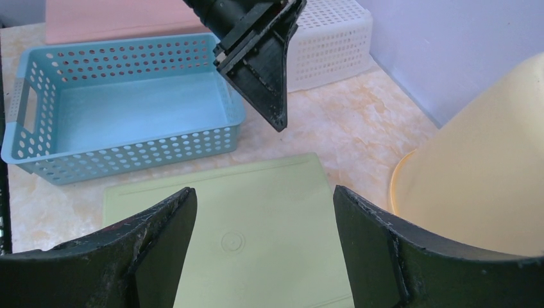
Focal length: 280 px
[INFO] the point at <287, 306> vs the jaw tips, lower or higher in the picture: lower
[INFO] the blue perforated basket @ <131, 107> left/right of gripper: left
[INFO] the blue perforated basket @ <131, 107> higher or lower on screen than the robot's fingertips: higher
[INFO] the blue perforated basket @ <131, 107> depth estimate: 18.9 inches
